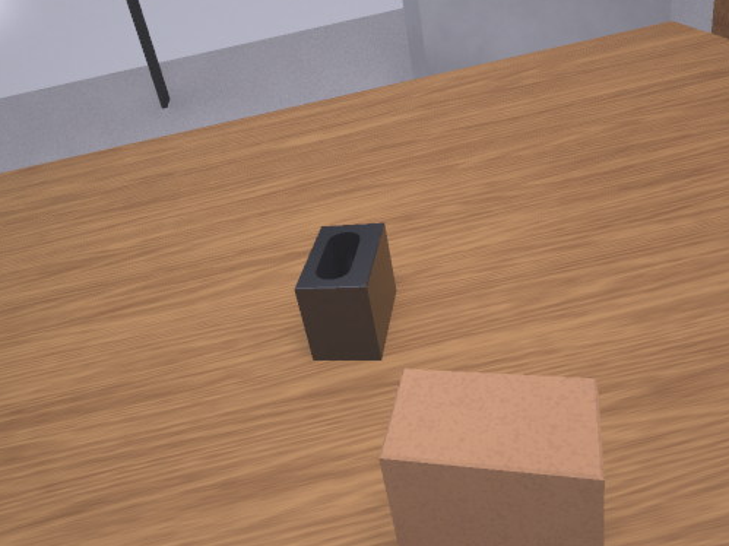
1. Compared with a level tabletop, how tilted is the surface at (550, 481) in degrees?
88
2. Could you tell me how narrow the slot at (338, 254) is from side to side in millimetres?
20
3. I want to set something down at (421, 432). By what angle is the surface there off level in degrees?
0
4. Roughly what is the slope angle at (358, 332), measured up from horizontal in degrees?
90
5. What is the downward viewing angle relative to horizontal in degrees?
33
